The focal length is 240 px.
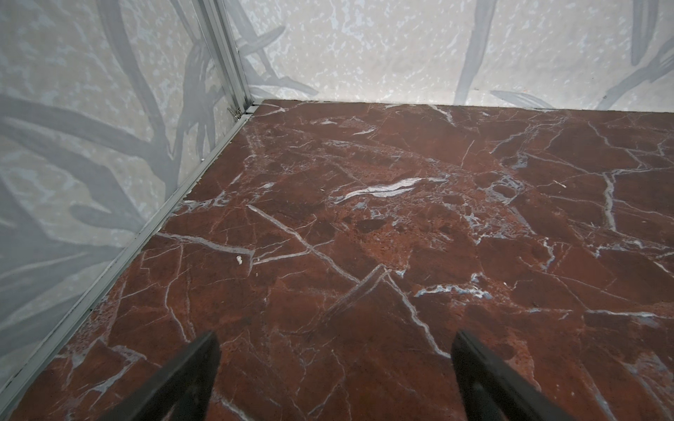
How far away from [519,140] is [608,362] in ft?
0.771

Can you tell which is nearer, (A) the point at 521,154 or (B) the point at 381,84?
(A) the point at 521,154

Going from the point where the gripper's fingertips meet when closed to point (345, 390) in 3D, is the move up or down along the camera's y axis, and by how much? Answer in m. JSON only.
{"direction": "down", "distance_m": 0.053}

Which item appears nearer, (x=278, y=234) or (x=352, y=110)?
(x=278, y=234)

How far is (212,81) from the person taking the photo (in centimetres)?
39.6

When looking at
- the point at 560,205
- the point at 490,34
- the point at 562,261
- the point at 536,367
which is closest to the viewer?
the point at 536,367

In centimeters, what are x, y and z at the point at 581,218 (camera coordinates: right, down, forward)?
(22.4, 0.8, 21.5)

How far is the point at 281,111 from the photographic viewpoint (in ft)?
1.247

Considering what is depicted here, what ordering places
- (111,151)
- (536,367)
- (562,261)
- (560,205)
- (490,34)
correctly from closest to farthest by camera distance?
(536,367)
(562,261)
(560,205)
(111,151)
(490,34)

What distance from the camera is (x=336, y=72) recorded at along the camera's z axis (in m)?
0.403

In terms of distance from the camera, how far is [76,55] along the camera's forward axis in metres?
0.227

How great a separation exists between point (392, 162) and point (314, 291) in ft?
0.560

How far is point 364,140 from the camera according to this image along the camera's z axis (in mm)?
315

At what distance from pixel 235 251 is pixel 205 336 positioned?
135 mm

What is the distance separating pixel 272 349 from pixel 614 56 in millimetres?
534

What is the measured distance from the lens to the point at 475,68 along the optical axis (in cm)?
36.1

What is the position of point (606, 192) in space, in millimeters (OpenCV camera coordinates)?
(268, -16, 233)

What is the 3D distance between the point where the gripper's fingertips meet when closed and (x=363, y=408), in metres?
0.076

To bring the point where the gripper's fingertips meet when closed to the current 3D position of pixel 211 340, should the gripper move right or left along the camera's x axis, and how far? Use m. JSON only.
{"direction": "left", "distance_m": 0.047}

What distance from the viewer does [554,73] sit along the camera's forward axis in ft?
1.137

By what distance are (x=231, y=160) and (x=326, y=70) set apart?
0.225 metres

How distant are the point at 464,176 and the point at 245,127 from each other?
0.305 meters

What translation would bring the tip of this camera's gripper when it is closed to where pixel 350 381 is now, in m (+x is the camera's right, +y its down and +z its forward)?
(0.010, 0.050, 0.053)

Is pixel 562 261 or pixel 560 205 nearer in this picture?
pixel 562 261

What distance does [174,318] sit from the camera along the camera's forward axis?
0.589ft

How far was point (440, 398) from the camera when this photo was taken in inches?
5.48

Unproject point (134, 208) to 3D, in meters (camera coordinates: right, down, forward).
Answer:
(-0.250, -0.002, 0.293)
